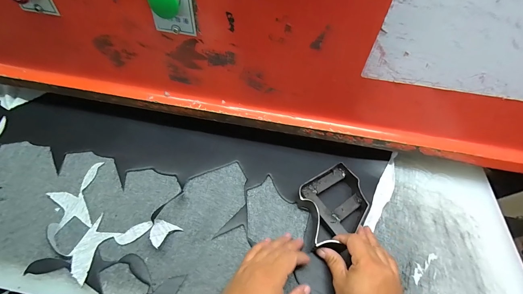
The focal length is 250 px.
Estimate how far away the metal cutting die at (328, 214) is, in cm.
41.3
